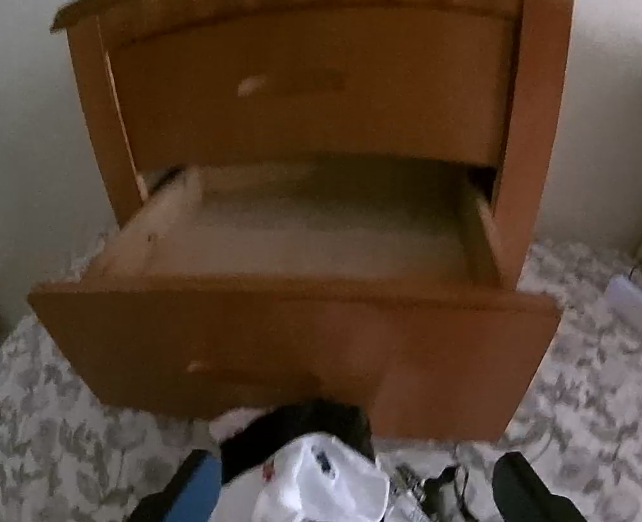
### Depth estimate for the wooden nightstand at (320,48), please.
around 31.2 centimeters

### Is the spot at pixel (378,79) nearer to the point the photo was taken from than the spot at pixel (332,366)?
no

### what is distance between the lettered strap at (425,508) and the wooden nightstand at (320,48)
around 40.8 centimeters

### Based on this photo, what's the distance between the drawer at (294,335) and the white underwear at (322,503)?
around 10.3 centimeters

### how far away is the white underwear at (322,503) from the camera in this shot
around 19.7 centimeters

